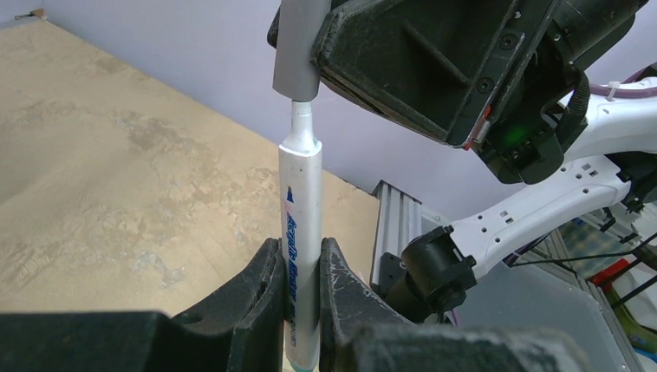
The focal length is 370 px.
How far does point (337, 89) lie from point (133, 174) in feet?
1.529

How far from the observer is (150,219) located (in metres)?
0.465

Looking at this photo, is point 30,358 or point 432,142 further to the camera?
point 432,142

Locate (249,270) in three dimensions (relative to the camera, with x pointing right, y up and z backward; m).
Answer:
(-0.022, -0.024, -0.105)

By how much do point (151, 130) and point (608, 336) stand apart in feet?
3.119

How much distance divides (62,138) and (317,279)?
1.713ft

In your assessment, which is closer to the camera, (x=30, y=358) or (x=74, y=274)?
(x=30, y=358)

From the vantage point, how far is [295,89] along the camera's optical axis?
0.096 m

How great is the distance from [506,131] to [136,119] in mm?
541

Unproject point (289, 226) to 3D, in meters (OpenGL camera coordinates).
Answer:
(-0.012, -0.012, -0.109)

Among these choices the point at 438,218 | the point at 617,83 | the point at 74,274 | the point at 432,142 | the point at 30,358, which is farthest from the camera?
the point at 438,218

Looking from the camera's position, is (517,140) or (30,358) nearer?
(30,358)

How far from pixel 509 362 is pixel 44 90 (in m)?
0.683

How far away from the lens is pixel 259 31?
25.15 inches

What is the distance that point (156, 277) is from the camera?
0.416 m

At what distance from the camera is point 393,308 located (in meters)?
0.507

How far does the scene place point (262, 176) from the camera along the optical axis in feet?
2.048

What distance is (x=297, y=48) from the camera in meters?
0.090

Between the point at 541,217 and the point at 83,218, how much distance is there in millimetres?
525

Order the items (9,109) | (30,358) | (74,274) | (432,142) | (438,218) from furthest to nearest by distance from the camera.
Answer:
1. (438,218)
2. (432,142)
3. (9,109)
4. (74,274)
5. (30,358)

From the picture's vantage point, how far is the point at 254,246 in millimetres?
512

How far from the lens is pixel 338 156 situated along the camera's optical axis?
755mm

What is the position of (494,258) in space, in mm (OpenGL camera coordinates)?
(193, -85, -435)
